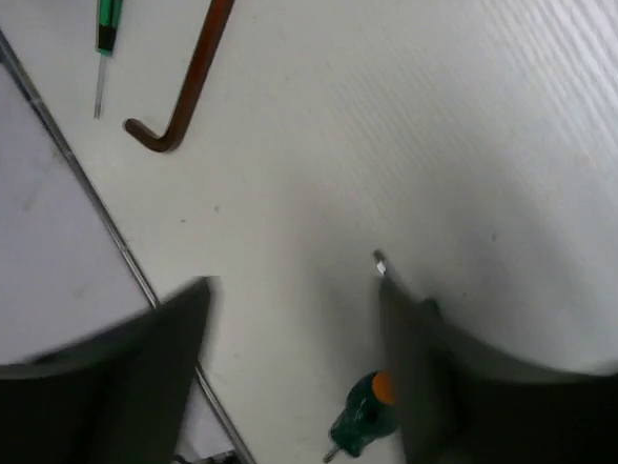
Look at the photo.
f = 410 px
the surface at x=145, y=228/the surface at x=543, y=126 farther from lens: the surface at x=145, y=228
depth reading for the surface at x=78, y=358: 3.0 inches
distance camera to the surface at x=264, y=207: 10.7 inches
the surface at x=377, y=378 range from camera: 9.4 inches
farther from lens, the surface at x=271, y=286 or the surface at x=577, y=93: the surface at x=271, y=286
